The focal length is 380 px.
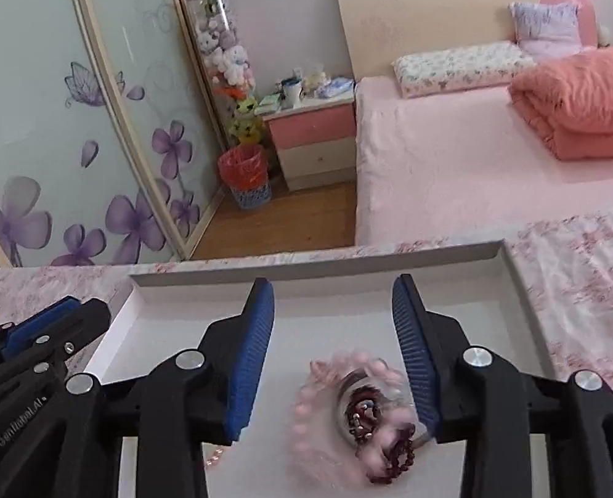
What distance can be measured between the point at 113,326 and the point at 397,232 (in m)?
0.675

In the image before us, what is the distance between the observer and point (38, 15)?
2.896ft

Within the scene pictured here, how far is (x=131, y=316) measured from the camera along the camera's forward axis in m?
0.327

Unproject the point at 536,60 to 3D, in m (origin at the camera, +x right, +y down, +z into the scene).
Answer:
(1.051, -0.830, 1.345)

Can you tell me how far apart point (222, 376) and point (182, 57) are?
2148 mm

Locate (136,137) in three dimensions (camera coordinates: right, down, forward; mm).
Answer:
(-730, -446, 1451)

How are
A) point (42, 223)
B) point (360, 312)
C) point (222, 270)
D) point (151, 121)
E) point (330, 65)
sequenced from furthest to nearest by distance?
point (330, 65) → point (151, 121) → point (42, 223) → point (222, 270) → point (360, 312)

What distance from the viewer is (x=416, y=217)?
86.6cm

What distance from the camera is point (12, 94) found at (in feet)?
2.779

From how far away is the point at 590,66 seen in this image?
0.778m

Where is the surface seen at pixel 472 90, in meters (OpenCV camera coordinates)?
(0.715, -0.666, 1.417)

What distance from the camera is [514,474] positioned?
0.048 m

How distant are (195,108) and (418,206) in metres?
1.546

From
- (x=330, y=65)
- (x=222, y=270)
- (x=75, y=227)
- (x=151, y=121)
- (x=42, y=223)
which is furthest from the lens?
(x=330, y=65)

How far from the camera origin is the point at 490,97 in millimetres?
1304

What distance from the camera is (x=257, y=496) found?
7.18 inches

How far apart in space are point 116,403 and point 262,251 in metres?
1.620

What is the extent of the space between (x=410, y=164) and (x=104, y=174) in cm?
110.8

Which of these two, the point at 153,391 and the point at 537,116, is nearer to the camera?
the point at 153,391

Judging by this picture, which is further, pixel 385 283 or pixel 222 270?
pixel 222 270

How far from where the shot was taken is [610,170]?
0.766 metres

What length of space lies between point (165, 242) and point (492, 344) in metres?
1.634

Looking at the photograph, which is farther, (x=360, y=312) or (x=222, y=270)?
(x=222, y=270)
